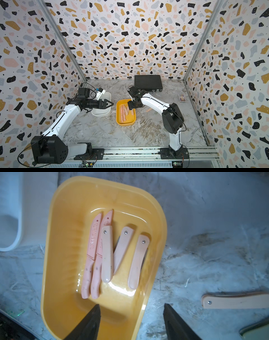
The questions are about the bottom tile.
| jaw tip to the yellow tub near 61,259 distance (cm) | 15 |
